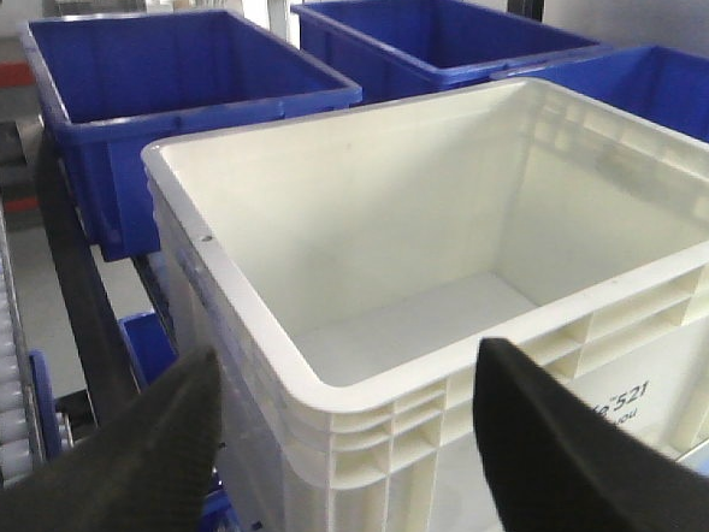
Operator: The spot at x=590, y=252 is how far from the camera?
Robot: The picture puts the spot at x=590, y=252 at a depth of 54.2 centimetres.
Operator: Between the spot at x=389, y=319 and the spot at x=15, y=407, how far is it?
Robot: The 3D distance between the spot at x=15, y=407 and the spot at x=389, y=319 comes to 34.0 centimetres.
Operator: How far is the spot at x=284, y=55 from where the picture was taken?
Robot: The depth of the spot at x=284, y=55 is 82.4 centimetres.
